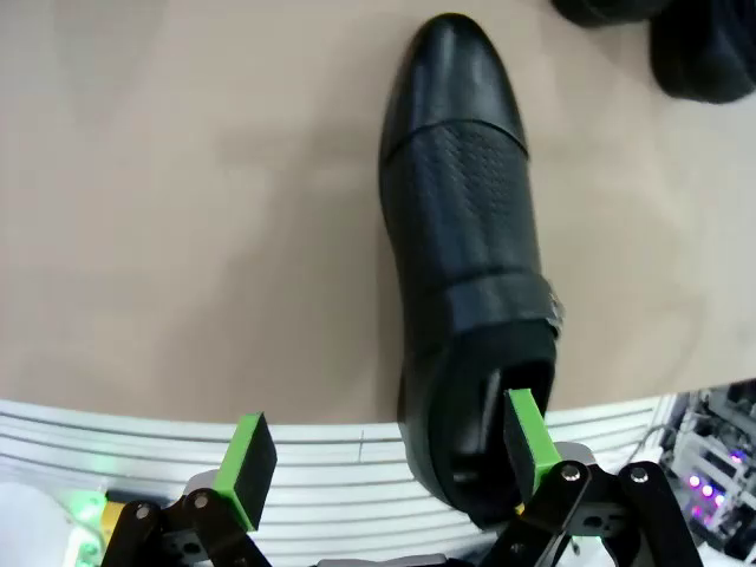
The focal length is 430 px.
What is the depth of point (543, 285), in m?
0.188
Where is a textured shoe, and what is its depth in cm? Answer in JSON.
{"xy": [478, 301], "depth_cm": 17.7}
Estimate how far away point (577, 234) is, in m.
0.279
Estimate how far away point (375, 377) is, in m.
0.267
